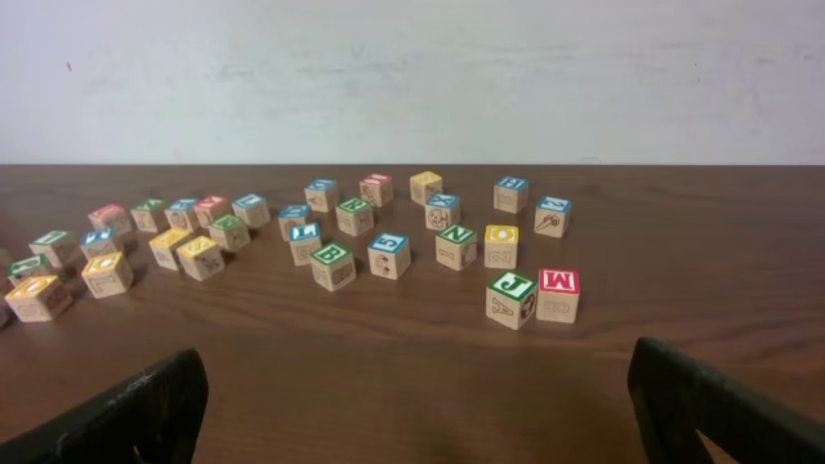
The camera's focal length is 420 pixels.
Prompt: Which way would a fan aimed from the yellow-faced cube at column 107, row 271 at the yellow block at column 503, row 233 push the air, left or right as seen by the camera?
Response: Right

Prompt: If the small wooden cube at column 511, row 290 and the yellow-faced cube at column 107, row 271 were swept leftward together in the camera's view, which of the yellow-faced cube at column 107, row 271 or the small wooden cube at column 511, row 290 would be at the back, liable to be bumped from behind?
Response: The small wooden cube

